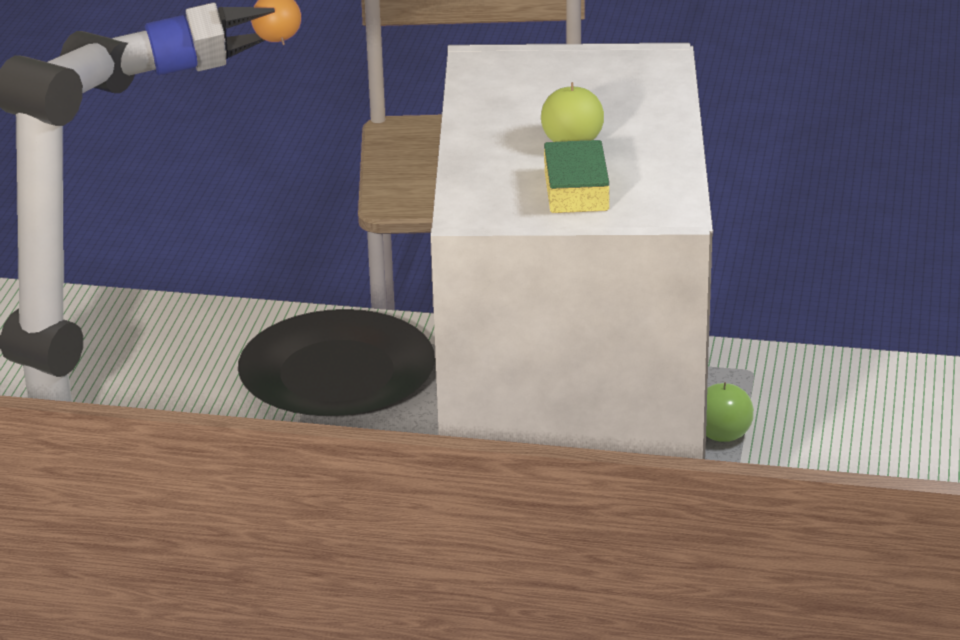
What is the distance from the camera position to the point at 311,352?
3.214 meters

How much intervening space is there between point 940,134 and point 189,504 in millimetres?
3470

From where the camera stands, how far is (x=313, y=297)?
197.99 inches

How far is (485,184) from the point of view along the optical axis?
2709 millimetres

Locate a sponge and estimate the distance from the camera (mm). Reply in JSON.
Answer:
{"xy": [576, 176], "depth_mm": 2643}

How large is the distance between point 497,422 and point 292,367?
1.711ft

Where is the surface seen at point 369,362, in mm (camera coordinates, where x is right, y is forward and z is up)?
(-145, 3190, -56)

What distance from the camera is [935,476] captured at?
295.3cm

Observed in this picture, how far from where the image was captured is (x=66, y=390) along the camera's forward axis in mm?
2985

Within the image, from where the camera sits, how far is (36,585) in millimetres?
2539

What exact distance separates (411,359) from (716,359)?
15.78 inches

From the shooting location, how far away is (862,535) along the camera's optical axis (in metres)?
2.304

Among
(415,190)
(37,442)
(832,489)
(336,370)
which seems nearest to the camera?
(832,489)

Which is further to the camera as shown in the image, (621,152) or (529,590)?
(621,152)

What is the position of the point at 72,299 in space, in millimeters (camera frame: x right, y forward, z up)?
(-564, 3354, 28)

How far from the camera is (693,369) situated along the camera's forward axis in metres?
2.694

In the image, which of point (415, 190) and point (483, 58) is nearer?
point (483, 58)

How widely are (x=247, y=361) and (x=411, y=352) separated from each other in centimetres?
21.5
